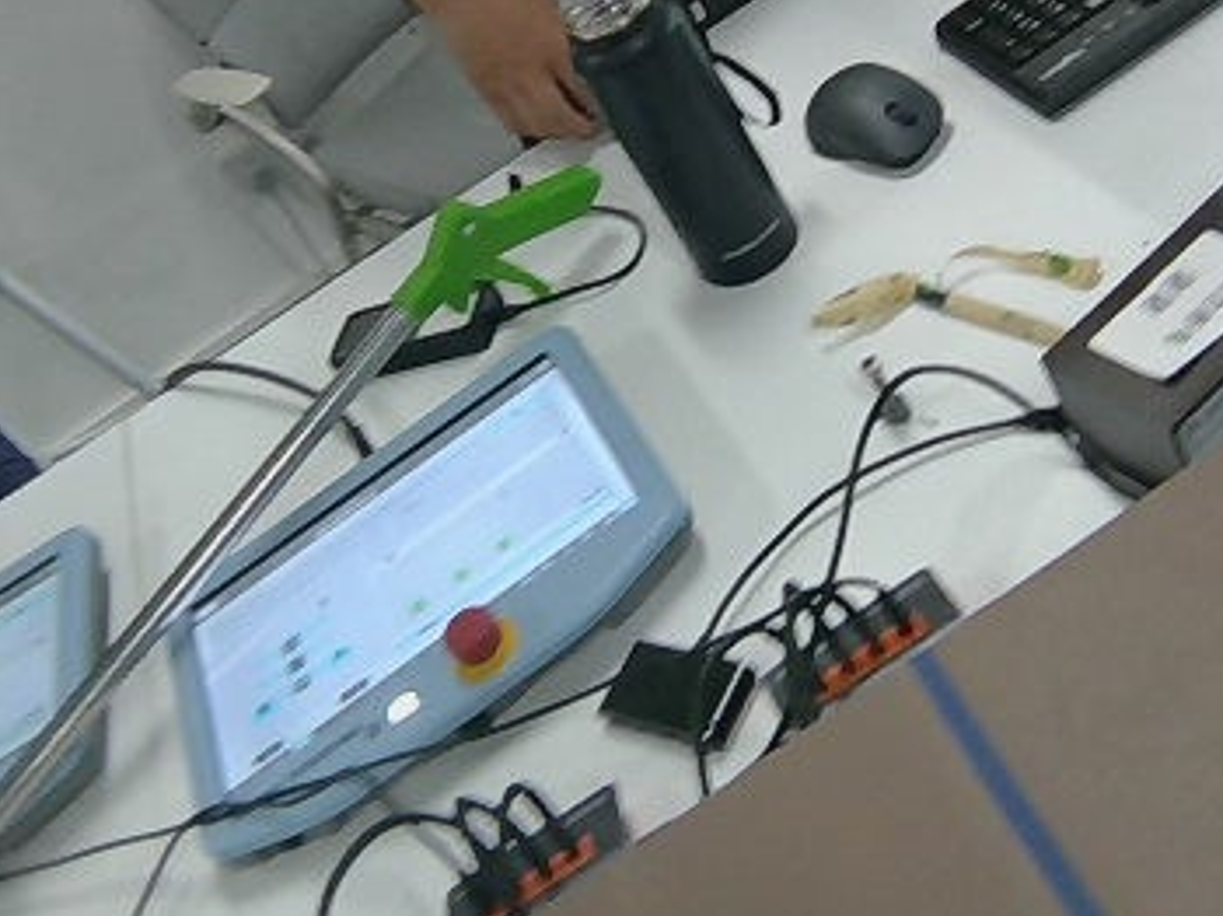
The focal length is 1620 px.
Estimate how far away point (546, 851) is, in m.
0.704
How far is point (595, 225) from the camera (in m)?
1.115
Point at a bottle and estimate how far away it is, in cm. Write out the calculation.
Position in the image: (637, 47)
Endpoints: (618, 139), (717, 79)
Span in pixels = √((717 - 618)² + (139 - 79)²) = 116 px
Actual span ≈ 6.6 cm
Depth = focal length × actual span / span in pixels = 1620 × 6.6 / 116 = 92.2 cm
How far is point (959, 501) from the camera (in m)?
0.791
